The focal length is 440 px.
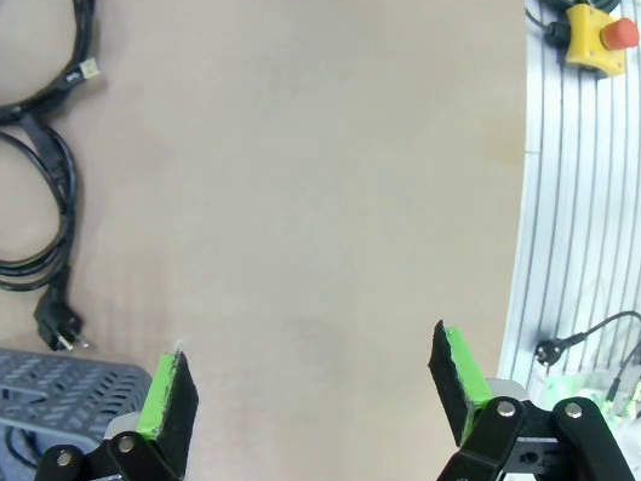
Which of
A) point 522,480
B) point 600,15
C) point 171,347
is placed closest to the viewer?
point 171,347

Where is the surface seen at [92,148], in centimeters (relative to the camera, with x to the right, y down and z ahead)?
(-17.8, -7.2, 30.7)

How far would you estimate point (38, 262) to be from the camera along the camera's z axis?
301 millimetres

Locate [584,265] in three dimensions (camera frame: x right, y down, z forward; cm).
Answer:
(35.1, 3.4, 51.2)

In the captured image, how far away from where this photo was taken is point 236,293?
0.334 meters

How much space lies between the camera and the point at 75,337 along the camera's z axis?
0.311m

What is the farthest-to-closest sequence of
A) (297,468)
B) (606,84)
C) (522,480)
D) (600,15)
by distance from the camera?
(522,480) → (606,84) → (600,15) → (297,468)

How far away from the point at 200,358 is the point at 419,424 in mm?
201

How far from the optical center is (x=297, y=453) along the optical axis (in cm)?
36.0

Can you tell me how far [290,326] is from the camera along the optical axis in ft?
1.119

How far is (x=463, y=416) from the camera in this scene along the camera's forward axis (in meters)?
0.102

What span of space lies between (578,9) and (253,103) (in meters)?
0.419

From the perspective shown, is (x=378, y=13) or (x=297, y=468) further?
(x=297, y=468)

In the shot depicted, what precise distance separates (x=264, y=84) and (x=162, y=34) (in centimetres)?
9.1

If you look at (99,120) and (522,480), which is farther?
(522,480)

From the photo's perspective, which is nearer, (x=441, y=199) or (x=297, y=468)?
(x=441, y=199)

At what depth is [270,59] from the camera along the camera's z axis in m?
0.309

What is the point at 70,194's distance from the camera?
0.295 meters

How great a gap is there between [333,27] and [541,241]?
14.42 inches

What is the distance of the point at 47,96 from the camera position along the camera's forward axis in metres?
0.280

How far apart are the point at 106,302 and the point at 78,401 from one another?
0.299 ft

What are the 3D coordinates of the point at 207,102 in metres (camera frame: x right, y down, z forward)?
(-0.084, -0.103, 0.310)

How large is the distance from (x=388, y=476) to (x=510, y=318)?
0.260 m
